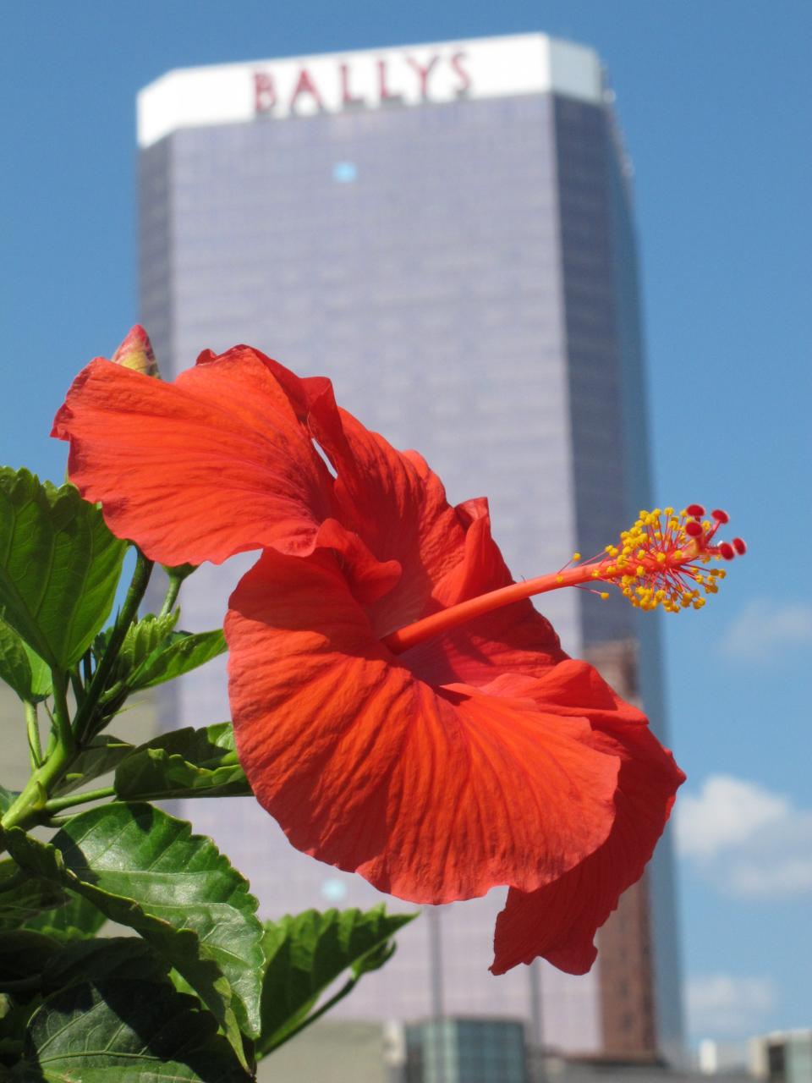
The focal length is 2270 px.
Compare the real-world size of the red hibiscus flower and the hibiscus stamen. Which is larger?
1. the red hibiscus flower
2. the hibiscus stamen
1

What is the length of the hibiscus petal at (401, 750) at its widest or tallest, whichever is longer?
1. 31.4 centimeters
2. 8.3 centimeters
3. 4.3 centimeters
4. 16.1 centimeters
2

